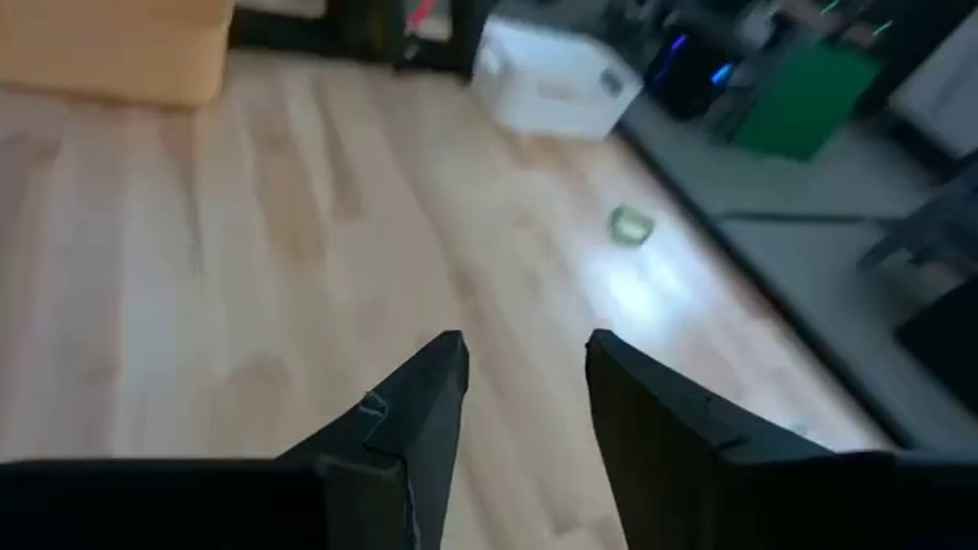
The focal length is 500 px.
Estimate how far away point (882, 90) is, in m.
4.129
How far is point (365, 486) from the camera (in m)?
0.042
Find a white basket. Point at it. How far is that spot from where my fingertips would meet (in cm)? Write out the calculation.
Where the fingertips would meet: pixel (533, 357), depth ~ 10.9 cm
White basket: pixel (531, 77), depth ~ 57.1 cm
Ahead = object depth - fingertip depth = 57.1 - 10.9 = 46.2 cm
Right of the fingertips ~ 4.2 cm
Down from the fingertips ~ -24.4 cm
Straight-line distance = sqrt(ahead**2 + right**2 + down**2) = sqrt(46.2**2 + 4.2**2 + (-24.4)**2) = 52.4 cm
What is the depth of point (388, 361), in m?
0.342
